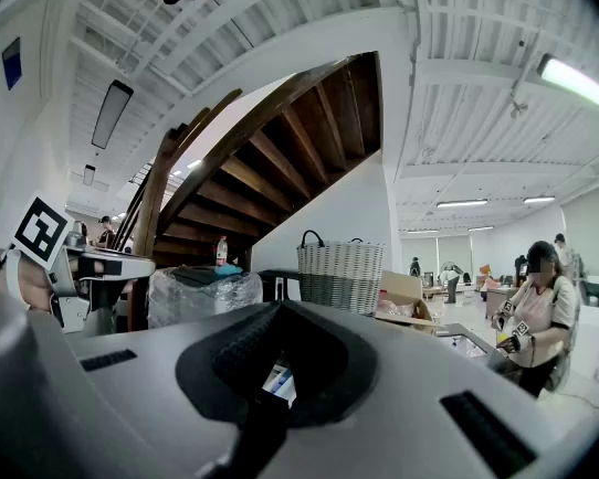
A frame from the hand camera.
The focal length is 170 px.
In this image, the depth of the surface at [386, 193] is roughly 1.80 meters.
Taking depth into account, the surface at [272, 230] and the surface at [386, 193] are 1.49 meters apart.
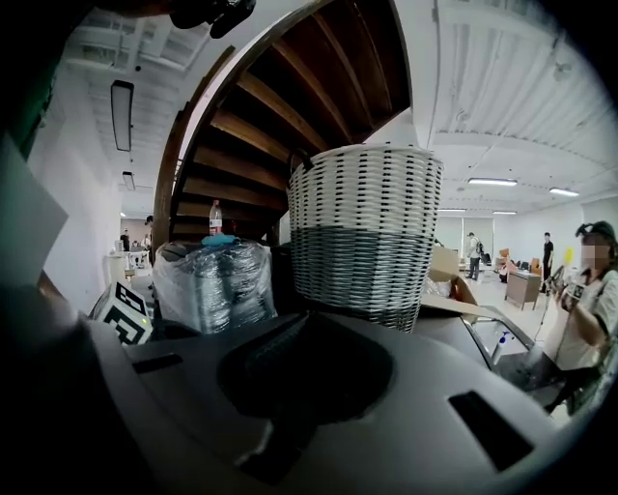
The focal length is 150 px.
In this image, the depth of the surface at [422, 214] is roughly 0.20 meters.
Taking depth into account, the surface at [307, 228] and the surface at [199, 251] are 0.49 meters apart.
